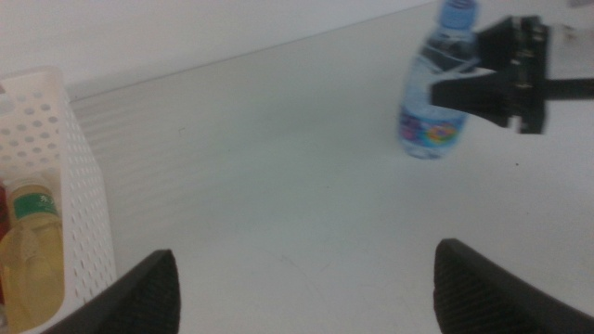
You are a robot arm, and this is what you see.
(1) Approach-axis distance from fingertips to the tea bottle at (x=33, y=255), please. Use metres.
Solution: 0.200 metres
